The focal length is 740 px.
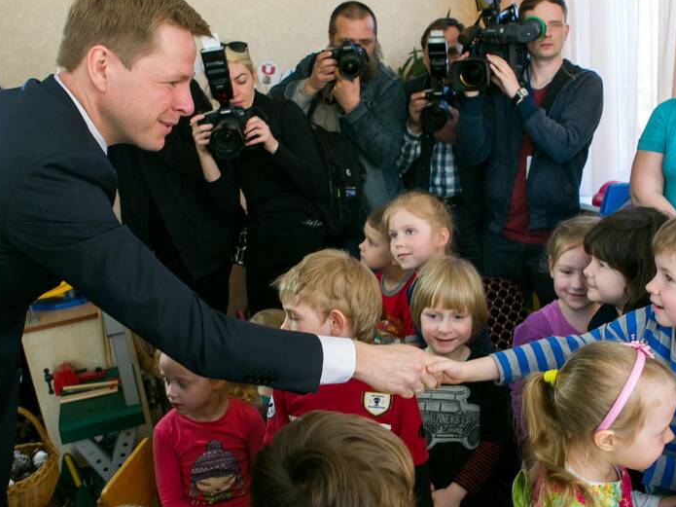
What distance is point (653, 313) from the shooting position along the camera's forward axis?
1575 millimetres

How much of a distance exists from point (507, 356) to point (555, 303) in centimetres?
48

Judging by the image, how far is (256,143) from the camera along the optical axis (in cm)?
264

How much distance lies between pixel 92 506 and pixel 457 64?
2.01 m

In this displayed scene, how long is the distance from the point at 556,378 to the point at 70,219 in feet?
2.85

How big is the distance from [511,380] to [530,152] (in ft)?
4.35

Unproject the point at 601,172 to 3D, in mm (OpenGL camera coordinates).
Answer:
(1457, 447, -3991)

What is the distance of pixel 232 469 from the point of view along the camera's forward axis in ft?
6.15

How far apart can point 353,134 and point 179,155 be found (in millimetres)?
686

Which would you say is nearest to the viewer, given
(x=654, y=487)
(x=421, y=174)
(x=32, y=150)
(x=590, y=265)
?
(x=32, y=150)

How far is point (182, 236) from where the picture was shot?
2.81m

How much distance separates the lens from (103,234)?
1229 millimetres

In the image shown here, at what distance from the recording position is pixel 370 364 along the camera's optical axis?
134 centimetres

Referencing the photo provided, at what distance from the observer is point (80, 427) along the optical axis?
2.68 metres

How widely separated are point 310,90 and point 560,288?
1.49m

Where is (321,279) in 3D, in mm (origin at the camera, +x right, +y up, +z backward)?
(-38, -63, -1776)

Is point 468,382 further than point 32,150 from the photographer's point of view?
Yes

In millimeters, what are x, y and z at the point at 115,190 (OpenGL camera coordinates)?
(-399, 114, -1369)

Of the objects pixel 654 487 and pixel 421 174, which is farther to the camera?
pixel 421 174

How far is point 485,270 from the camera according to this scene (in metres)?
2.88

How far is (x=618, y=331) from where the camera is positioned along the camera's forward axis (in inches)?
63.3

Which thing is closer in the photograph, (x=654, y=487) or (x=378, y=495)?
(x=378, y=495)

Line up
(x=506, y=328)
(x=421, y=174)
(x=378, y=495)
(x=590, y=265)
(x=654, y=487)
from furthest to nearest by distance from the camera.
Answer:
(x=421, y=174) > (x=506, y=328) > (x=590, y=265) > (x=654, y=487) > (x=378, y=495)
